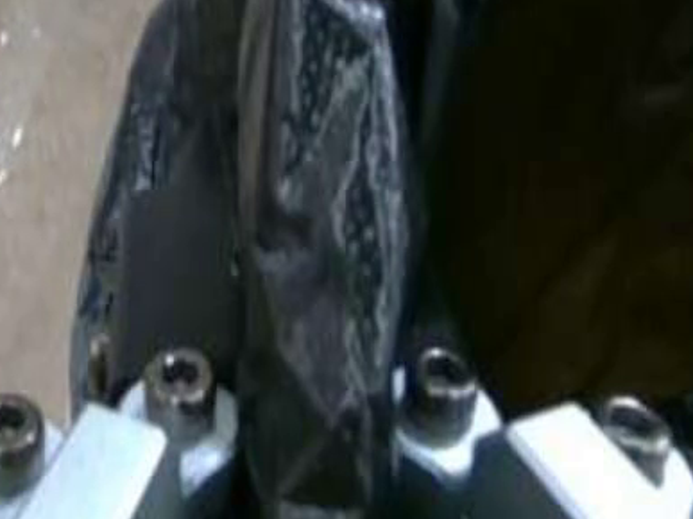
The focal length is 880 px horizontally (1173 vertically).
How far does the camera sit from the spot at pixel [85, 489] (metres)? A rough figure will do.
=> 0.08 metres or so.
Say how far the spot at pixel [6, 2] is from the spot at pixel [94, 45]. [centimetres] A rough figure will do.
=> About 8 centimetres, straight-line.
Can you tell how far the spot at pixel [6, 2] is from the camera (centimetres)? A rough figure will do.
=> The spot at pixel [6, 2] sits about 71 centimetres away.
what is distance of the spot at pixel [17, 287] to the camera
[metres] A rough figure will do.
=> About 0.61 metres from the camera.
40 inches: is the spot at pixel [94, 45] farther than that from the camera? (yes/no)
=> no
